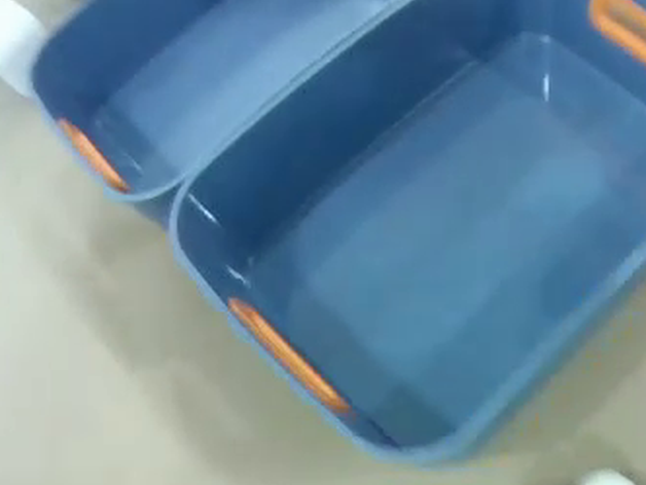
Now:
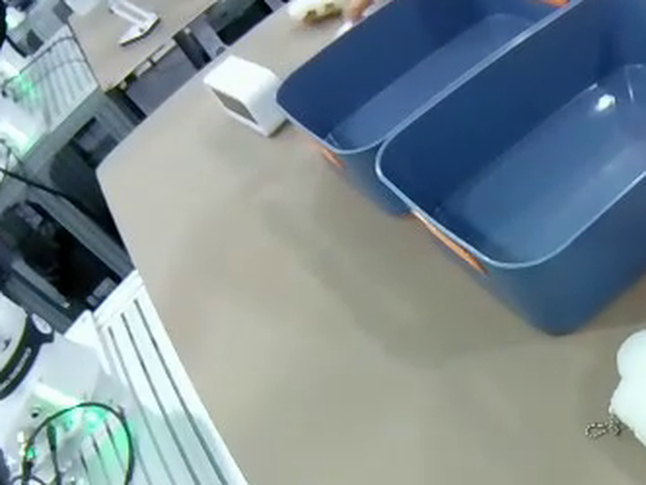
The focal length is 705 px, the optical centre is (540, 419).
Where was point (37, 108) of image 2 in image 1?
out of view
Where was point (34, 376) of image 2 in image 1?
out of view
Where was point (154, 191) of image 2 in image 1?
out of view
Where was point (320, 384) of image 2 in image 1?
out of view
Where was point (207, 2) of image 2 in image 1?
out of view
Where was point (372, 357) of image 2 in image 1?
[186, 475]
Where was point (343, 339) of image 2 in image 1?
[144, 444]
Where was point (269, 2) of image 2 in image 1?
out of view
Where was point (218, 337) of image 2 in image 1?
out of view
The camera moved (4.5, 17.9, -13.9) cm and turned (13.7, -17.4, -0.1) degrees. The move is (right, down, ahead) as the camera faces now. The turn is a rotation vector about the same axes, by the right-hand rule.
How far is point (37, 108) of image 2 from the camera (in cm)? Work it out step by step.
In image 1: out of view, so can't triangulate
Estimated depth ≈ 151.0 cm
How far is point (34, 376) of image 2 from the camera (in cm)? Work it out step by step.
In image 1: out of view, so can't triangulate
Estimated depth ≈ 75.3 cm
